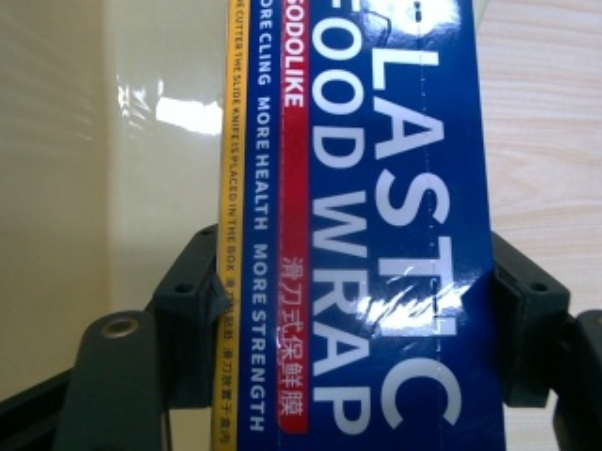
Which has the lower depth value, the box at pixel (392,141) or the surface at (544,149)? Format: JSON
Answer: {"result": "box at pixel (392,141)"}
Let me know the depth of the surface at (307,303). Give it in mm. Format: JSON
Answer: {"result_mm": 78}
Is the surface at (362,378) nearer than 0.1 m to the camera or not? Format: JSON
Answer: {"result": true}
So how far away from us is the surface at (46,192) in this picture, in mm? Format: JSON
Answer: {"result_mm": 176}
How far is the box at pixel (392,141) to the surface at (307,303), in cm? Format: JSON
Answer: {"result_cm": 3.8}
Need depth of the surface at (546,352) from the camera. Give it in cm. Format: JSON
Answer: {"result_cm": 7.5}
